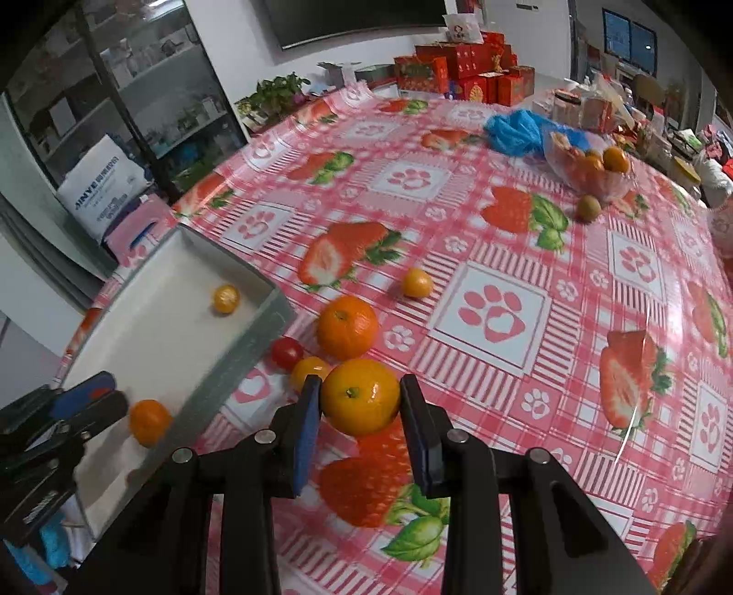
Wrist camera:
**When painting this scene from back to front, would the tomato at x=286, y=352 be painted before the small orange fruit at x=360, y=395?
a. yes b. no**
a

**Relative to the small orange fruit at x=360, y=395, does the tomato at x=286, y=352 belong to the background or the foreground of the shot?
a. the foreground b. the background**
b

